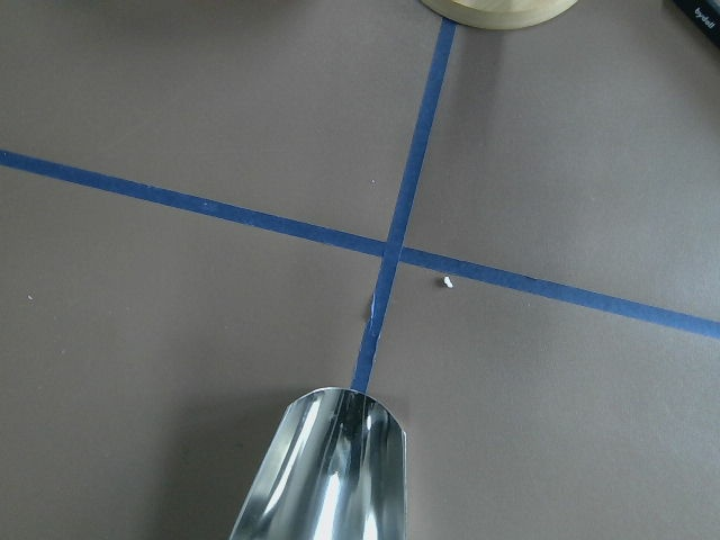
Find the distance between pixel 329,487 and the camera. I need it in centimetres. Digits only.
30.0
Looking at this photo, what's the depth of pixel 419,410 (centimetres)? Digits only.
31.9
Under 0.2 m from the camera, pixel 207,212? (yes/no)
No
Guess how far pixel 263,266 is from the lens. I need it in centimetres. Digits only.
32.8
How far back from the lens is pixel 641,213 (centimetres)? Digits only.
32.9
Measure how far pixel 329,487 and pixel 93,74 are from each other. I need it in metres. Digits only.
0.302
